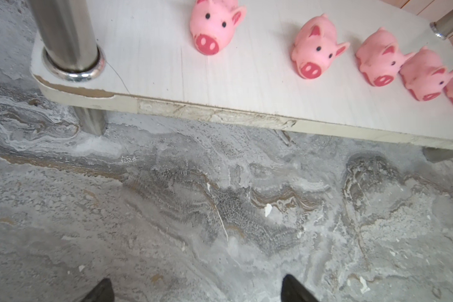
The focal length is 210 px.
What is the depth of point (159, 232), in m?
0.16
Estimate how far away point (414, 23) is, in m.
0.28
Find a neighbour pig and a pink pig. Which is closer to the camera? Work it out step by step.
Neighbour pig: at (425, 76), depth: about 20.1 cm
Pink pig: at (216, 14), depth: about 12.8 cm
Compare the depths: 12.8 < 20.1
Closer to the camera: pink pig
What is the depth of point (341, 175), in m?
0.24
